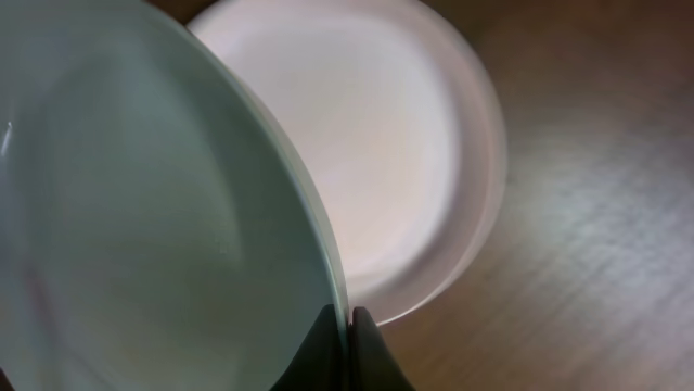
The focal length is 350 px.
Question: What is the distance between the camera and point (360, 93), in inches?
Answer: Roughly 8.2 inches from the viewpoint.

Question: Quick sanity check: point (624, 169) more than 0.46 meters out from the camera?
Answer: no

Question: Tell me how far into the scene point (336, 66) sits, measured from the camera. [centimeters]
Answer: The depth is 20.5 centimeters.

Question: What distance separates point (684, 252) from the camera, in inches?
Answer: Roughly 8.7 inches from the viewpoint.

